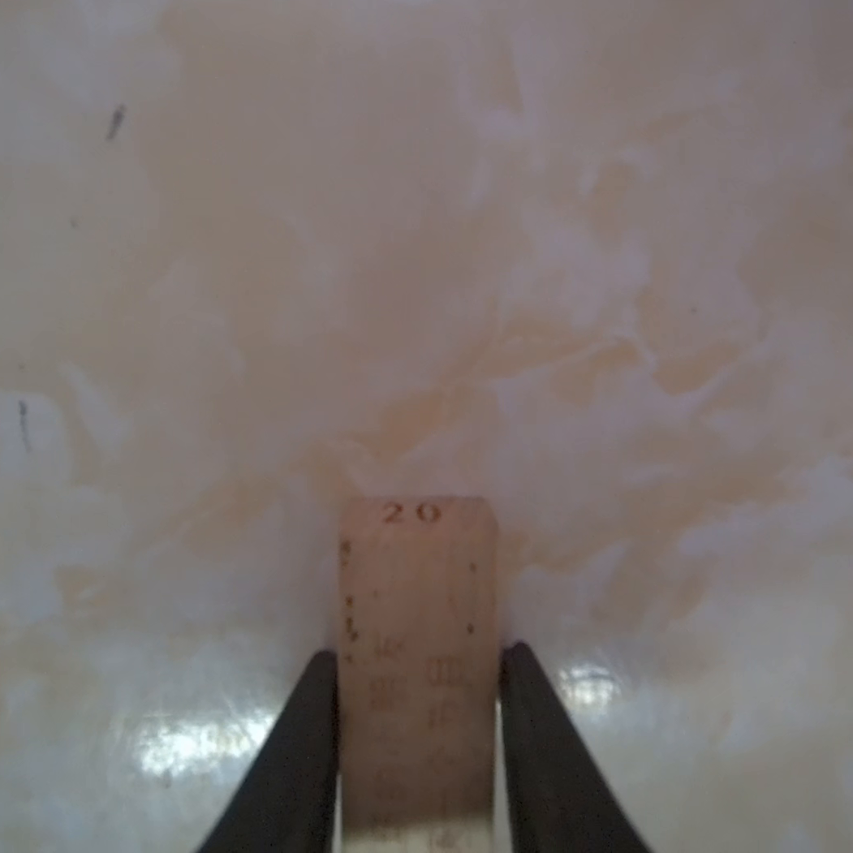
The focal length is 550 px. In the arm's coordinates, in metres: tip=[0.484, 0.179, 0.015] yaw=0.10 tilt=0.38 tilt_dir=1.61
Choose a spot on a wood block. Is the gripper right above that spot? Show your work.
Wood block: at (421, 570)
Spot straight below the gripper: (416, 679)
Gap right in the picture ≈ 0.001 m
Gap up in the picture ≈ 0.025 m
Picture right, in the arm's axes = (cos(yaw), sin(yaw)) = (cos(0.10), sin(0.10)) = (0.995, 0.100)
Picture up, in the arm's axes = (-sin(yaw), cos(yaw)) = (-0.100, 0.995)
Move = gap right × picture right + gap up × picture up = 0.001 × (0.995, 0.100) + 0.025 × (-0.100, 0.995) = (-0.002, 0.025) m
Target = tip + move = (0.484, 0.179) + (-0.002, 0.025) = (0.482, 0.204) m
Distance to move = √((-0.002)² + 0.025²) = 0.025 m
Lined up (within 0.02 m)? 0.025 ≥ 0.02, so no
